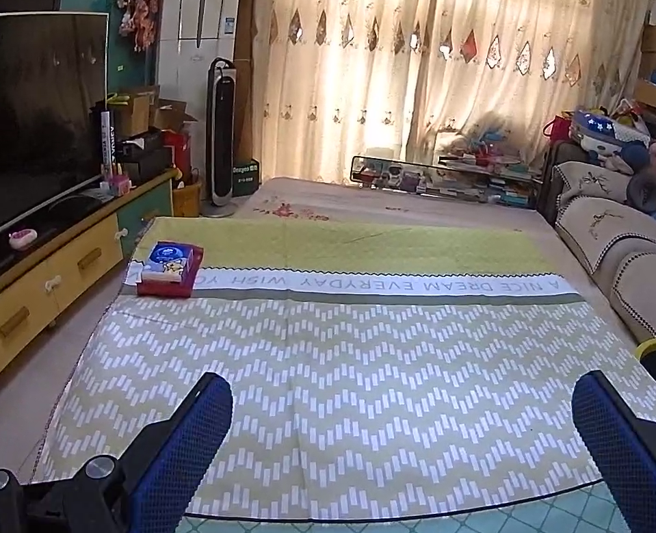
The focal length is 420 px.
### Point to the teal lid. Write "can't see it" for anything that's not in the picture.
can't see it

### Camera distance of the spot at column 439, row 495?
27 cm

### how much deeper in the frame is the spot at column 483, row 263 than the tissue pack at column 170, row 269
Write "can't see it" for anything that's not in the picture.
11 cm

